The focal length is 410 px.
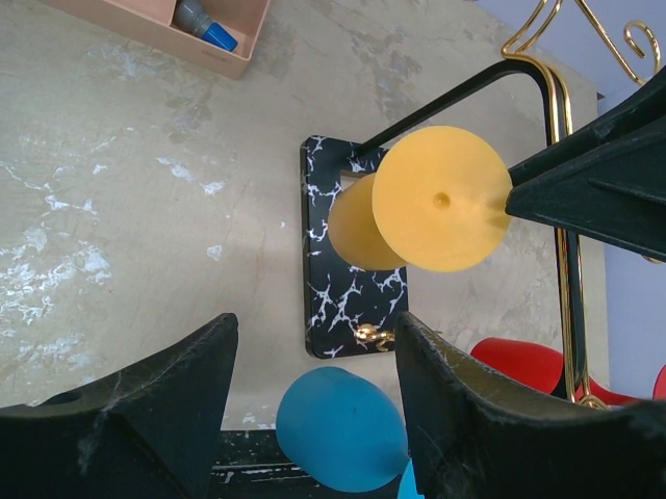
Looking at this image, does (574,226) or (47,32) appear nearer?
(574,226)

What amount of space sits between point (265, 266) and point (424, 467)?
366 mm

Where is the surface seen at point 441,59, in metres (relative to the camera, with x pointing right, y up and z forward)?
(0.166, 0.311, 0.646)

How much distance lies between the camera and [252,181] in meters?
0.458

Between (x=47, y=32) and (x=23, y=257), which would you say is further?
(x=47, y=32)

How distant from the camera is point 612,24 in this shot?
737 millimetres

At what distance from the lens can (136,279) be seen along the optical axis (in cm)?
38.7

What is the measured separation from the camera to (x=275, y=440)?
0.437 meters

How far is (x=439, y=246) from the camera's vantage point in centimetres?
20.3

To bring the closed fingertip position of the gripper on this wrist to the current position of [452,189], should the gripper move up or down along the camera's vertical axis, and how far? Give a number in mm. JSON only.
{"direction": "up", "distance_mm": 57}

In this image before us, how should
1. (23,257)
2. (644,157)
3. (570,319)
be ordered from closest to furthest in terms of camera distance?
(644,157) → (570,319) → (23,257)

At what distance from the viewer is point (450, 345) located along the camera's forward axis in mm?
109

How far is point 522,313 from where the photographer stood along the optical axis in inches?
26.26

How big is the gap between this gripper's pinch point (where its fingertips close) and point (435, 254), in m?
0.082

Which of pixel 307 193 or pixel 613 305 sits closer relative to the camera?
pixel 307 193

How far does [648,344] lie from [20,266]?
0.969 meters

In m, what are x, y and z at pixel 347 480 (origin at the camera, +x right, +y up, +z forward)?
(0.005, -0.139, 0.246)

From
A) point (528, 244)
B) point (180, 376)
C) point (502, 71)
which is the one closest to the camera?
point (180, 376)

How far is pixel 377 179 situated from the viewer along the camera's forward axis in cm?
19.9

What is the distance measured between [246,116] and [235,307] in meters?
0.217

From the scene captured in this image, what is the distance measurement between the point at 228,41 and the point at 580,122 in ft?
2.475

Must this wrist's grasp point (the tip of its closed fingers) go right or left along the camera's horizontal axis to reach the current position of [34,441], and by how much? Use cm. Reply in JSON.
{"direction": "left", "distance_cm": 2.8}

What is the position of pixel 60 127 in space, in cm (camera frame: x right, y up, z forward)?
(-25.7, 11.7, 37.0)

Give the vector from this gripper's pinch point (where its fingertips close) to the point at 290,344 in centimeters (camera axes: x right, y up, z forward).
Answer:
(-4.5, -7.9, 30.9)

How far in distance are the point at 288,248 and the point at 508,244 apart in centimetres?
39.3

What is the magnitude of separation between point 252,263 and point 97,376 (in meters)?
0.180

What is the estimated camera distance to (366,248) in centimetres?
24.6
